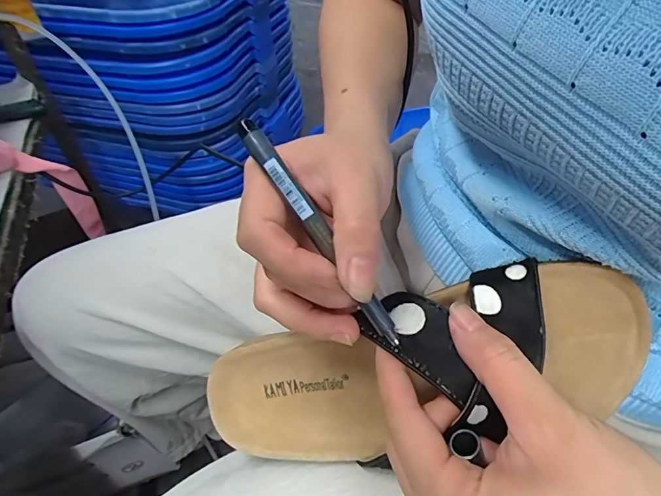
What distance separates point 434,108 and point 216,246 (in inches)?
8.18

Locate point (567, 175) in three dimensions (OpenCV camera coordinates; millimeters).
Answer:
(93, -28, 154)

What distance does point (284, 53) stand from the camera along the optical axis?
99.7 centimetres

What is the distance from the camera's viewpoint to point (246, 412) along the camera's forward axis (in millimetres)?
263

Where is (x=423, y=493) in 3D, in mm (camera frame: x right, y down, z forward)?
(32, 84, 140)

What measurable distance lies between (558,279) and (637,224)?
2.38 inches

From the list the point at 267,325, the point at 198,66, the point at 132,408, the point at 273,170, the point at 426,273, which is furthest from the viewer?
the point at 198,66

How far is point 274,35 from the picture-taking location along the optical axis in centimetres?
92.7

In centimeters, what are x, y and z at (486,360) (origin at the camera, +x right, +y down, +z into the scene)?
(6.0, 4.3, 15.5)

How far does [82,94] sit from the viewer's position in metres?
0.86

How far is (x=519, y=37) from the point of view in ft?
0.49

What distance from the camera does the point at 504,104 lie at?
16.7cm

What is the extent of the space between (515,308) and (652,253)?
59mm

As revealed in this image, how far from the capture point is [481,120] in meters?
0.19

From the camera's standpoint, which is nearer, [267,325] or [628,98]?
[628,98]

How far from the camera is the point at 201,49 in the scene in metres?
0.73

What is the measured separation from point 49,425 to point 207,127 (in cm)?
55.4

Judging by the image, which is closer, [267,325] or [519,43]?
[519,43]

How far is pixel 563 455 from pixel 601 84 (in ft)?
0.39

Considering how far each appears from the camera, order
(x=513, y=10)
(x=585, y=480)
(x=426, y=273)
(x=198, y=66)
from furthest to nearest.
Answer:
(x=198, y=66), (x=426, y=273), (x=513, y=10), (x=585, y=480)

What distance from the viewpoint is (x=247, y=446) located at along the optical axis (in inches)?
9.89

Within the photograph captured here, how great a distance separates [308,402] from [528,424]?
141 mm

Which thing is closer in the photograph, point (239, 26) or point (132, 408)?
point (132, 408)
